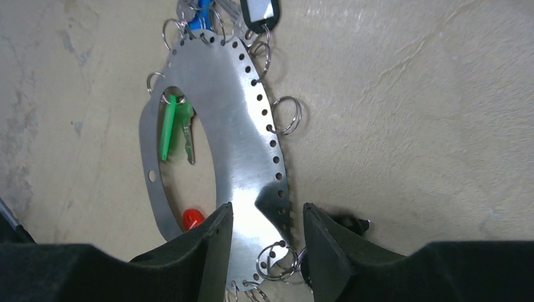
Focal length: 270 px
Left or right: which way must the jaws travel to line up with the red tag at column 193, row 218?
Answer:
Left.
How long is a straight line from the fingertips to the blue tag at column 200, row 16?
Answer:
13.3 centimeters.
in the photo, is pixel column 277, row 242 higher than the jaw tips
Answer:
No.
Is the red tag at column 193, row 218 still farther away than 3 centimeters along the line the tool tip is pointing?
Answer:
No.
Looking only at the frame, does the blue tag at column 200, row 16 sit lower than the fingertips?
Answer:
No.
